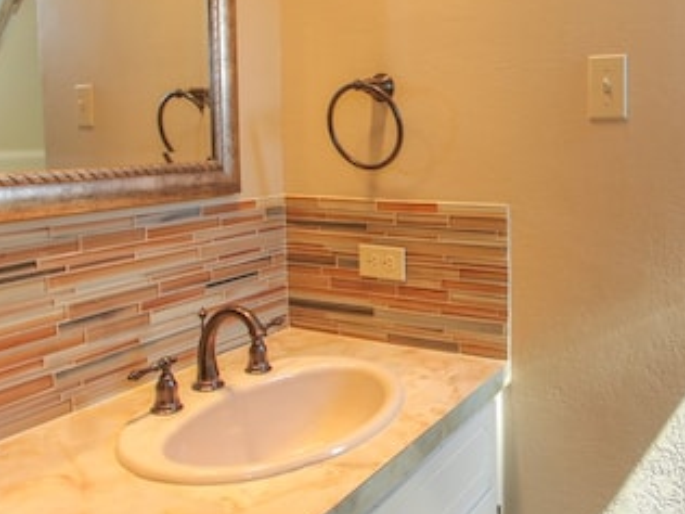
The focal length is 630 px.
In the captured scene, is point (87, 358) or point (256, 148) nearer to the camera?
point (87, 358)

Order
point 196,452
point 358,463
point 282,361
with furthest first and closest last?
point 282,361, point 196,452, point 358,463

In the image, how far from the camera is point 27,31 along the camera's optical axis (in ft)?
3.59

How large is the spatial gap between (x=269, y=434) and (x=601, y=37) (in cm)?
97

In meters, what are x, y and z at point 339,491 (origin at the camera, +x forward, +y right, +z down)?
(0.88, 0.00, 0.30)

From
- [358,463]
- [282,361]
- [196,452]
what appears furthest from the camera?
[282,361]

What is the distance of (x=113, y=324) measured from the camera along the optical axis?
126cm

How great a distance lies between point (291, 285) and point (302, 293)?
34 mm

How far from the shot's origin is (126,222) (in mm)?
1254

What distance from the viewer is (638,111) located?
3.49ft

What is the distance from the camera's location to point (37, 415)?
1180 mm

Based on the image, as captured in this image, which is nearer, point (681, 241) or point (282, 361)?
point (681, 241)

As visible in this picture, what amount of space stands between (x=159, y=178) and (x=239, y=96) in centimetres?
27

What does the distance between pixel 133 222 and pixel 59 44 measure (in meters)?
0.32

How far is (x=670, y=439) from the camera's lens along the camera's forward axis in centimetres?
114

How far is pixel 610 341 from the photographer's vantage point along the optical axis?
1174 mm

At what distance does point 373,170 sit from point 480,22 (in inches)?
15.6

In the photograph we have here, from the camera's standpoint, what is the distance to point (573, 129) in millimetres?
1138

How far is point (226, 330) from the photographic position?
146 centimetres

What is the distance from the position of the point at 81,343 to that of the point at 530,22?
3.24ft

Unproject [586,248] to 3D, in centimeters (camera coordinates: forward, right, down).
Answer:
(117, 47, -1)

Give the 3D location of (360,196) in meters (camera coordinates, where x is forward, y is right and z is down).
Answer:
(1.44, 0.05, -0.14)

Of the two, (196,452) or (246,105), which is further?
(246,105)
